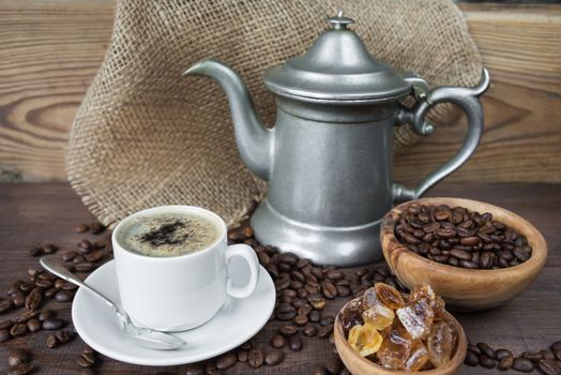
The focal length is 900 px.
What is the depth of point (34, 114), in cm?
83.3
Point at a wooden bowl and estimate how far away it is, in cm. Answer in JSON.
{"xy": [461, 278], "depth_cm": 58.6}
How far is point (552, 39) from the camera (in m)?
0.81
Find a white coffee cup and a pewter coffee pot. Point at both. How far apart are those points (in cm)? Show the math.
White coffee cup: pixel (179, 278), depth: about 58.5 cm
Pewter coffee pot: pixel (336, 144), depth: about 67.8 cm
Difference across the image: about 14.1 cm
Depth difference = 67.8 - 58.5 = 9.3 cm
Distance = sqrt(difference across the image^2 + depth difference^2) = sqrt(14.1^2 + 9.3^2) = 16.9 cm
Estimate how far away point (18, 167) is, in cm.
85.5
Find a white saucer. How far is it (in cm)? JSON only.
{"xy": [196, 340], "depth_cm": 59.7}
